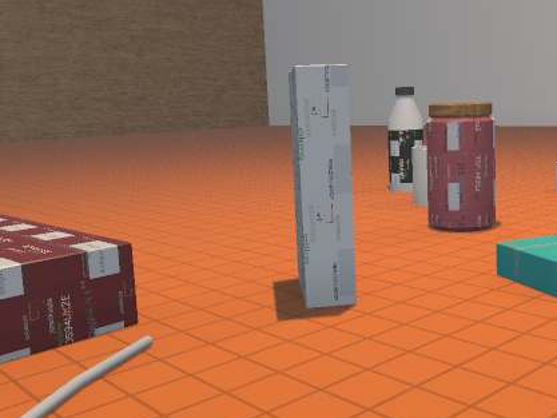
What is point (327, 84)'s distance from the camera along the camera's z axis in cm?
46.5

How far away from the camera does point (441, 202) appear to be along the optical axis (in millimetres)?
727

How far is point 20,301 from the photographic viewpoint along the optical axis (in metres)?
0.43

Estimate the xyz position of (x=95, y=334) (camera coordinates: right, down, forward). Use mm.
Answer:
(-118, 82, 462)

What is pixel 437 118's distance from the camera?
2.367 ft

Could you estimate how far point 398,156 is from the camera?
1060mm

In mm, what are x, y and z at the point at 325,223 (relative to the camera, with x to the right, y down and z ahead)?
(34, 10, 479)

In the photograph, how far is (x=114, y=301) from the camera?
0.47 meters

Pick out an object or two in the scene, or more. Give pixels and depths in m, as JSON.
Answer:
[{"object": "jar", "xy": [461, 166], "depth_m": 0.708}]

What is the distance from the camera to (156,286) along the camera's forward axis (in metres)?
0.58

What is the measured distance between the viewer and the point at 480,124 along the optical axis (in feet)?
2.30
